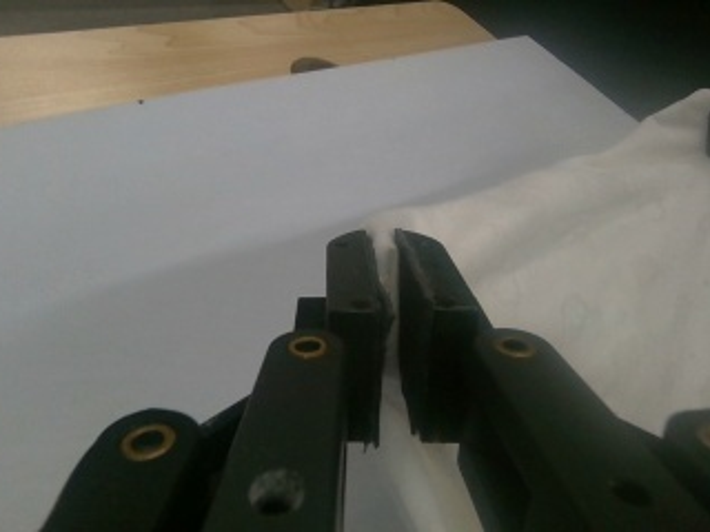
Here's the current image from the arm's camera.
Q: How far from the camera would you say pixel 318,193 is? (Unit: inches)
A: 9.9 in
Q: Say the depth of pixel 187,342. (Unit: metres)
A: 0.181 m
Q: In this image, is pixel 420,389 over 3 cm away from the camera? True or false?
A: True
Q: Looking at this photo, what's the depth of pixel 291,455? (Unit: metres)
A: 0.054 m
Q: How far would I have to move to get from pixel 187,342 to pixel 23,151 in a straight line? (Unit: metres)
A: 0.121 m
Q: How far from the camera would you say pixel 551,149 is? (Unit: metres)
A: 0.359 m
